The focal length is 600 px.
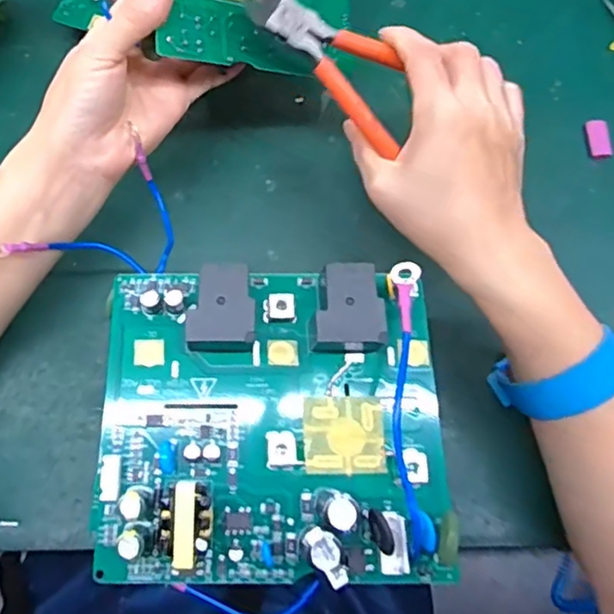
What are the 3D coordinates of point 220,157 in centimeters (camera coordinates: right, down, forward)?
(-5.7, -9.8, 37.8)

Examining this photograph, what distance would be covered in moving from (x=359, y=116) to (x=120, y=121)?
120mm

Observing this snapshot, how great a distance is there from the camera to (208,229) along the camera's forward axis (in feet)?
1.20

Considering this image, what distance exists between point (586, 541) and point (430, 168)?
0.19 metres

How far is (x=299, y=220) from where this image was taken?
1.217 feet

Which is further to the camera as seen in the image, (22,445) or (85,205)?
(22,445)

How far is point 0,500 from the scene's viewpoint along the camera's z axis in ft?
1.05

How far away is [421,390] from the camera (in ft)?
0.84

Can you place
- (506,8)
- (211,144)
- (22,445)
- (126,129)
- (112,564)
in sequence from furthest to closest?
1. (506,8)
2. (211,144)
3. (22,445)
4. (126,129)
5. (112,564)

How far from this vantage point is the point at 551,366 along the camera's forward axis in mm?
293

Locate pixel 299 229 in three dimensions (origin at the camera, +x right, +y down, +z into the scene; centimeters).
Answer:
(-0.6, -4.9, 36.9)

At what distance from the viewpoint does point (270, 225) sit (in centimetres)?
37.0

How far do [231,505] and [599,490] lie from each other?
6.98 inches

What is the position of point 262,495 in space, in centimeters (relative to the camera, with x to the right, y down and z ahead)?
(-1.9, 6.9, 24.0)

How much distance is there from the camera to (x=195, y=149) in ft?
1.24

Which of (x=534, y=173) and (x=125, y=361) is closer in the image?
(x=125, y=361)

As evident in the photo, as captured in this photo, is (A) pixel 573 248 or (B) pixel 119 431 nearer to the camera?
(B) pixel 119 431

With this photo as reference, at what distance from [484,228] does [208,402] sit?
0.473 feet

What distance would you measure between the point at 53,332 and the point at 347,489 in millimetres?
194

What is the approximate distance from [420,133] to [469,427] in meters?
0.17

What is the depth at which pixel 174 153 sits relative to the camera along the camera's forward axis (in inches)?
14.74

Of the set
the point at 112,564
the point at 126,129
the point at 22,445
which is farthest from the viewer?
the point at 22,445

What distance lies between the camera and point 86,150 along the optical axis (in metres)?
0.27
